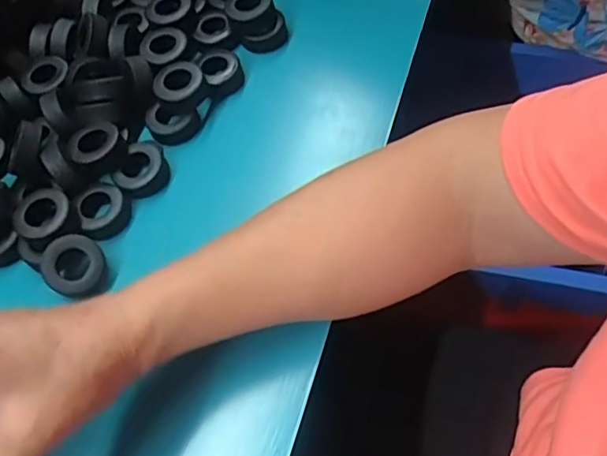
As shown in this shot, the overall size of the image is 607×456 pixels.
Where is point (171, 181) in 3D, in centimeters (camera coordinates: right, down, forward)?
(-9.5, -3.4, 43.0)

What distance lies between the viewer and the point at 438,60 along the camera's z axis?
0.738 meters

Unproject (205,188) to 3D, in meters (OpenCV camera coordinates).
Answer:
(-0.072, -0.029, 0.435)

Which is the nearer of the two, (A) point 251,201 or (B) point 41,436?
(B) point 41,436

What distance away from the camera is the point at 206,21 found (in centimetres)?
50.2

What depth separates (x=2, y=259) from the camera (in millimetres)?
405

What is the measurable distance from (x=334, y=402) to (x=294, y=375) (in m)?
0.216

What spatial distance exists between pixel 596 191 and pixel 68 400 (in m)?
0.250

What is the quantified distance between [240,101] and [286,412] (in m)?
0.237

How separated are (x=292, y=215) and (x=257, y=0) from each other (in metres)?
0.245

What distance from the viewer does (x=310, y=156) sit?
437mm

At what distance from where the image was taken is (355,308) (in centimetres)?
32.9

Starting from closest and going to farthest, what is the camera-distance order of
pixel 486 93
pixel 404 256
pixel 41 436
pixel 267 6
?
pixel 41 436 → pixel 404 256 → pixel 267 6 → pixel 486 93

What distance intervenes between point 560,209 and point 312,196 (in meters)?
0.123

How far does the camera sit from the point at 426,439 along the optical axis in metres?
0.515

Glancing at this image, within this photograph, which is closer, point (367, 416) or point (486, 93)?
point (367, 416)

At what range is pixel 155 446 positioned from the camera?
33.1 cm

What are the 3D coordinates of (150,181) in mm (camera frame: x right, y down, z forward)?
(-107, -33, 417)

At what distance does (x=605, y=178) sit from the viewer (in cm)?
25.8

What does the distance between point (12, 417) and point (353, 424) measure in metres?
0.337

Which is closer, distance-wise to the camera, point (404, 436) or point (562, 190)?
point (562, 190)

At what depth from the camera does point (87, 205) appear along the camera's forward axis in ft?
1.348

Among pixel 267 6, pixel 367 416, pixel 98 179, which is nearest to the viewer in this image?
pixel 98 179
